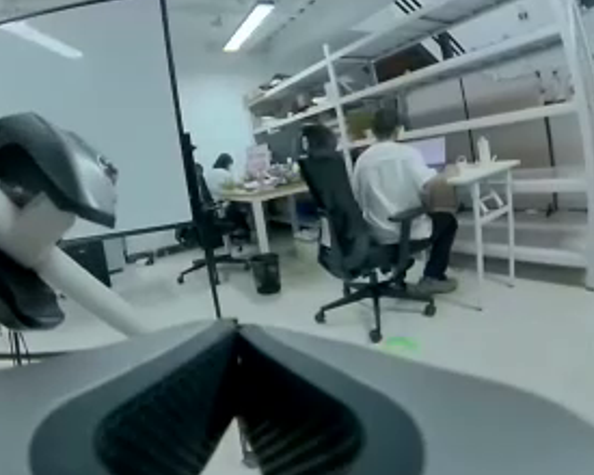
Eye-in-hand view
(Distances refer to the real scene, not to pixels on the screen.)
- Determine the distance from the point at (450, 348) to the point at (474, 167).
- roughly 1.01 m
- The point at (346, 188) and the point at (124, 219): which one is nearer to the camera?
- The point at (124, 219) sits closer.
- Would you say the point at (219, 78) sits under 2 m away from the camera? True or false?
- false
